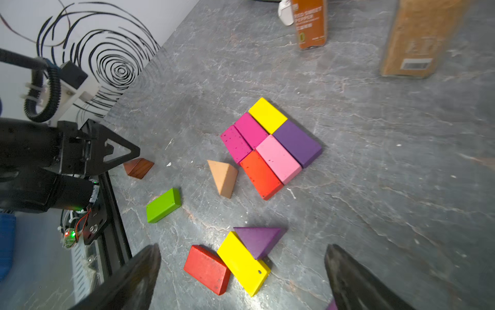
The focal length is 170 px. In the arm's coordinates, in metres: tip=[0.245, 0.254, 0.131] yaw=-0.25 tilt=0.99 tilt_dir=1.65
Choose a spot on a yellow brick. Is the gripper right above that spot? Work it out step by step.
Yellow brick: at (250, 270)
Going straight down, the gripper lands at: (290, 249)
Gap right in the picture ≈ -0.044 m
Gap up in the picture ≈ -0.019 m
Picture right, in the arm's axes = (cos(yaw), sin(yaw)) = (cos(-0.25), sin(-0.25)) = (0.969, -0.247)
Picture up, in the arm's axes = (-sin(yaw), cos(yaw)) = (0.247, 0.969)
Move = gap right × picture right + gap up × picture up = -0.044 × (0.969, -0.247) + (-0.019) × (0.247, 0.969) = (-0.047, -0.008) m
Goal = tip + move = (0.245, 0.254) + (-0.047, -0.008) = (0.198, 0.246) m
Length of the move = √((-0.047)² + (-0.008)²) = 0.048 m
Lined up (within 0.02 m)? 0.048 ≥ 0.02, so no
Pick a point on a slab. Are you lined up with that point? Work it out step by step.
Slab: at (286, 168)
Going straight down, the gripper lands at: (290, 249)
Gap right in the picture ≈ 0.007 m, ignoring height (the point only appears left of the landing spot because of the viewpoint)
Gap up in the picture ≈ 0.083 m
Picture right, in the arm's axes = (cos(yaw), sin(yaw)) = (cos(-0.25), sin(-0.25)) = (0.969, -0.247)
Picture up, in the arm's axes = (-sin(yaw), cos(yaw)) = (0.247, 0.969)
Move = gap right × picture right + gap up × picture up = 0.007 × (0.969, -0.247) + 0.083 × (0.247, 0.969) = (0.027, 0.079) m
Goal = tip + move = (0.245, 0.254) + (0.027, 0.079) = (0.272, 0.333) m
Length of the move = √(0.027² + 0.079²) = 0.083 m
Lined up (within 0.02 m)? 0.083 ≥ 0.02, so no
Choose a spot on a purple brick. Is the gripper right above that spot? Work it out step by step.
Purple brick: at (303, 147)
Going straight down, the gripper lands at: (290, 249)
Gap right in the picture ≈ 0.030 m
Gap up in the picture ≈ 0.106 m
Picture right, in the arm's axes = (cos(yaw), sin(yaw)) = (cos(-0.25), sin(-0.25)) = (0.969, -0.247)
Picture up, in the arm's axes = (-sin(yaw), cos(yaw)) = (0.247, 0.969)
Move = gap right × picture right + gap up × picture up = 0.030 × (0.969, -0.247) + 0.106 × (0.247, 0.969) = (0.055, 0.095) m
Goal = tip + move = (0.245, 0.254) + (0.055, 0.095) = (0.300, 0.349) m
Length of the move = √(0.055² + 0.095²) = 0.110 m
Lined up (within 0.02 m)? 0.110 ≥ 0.02, so no
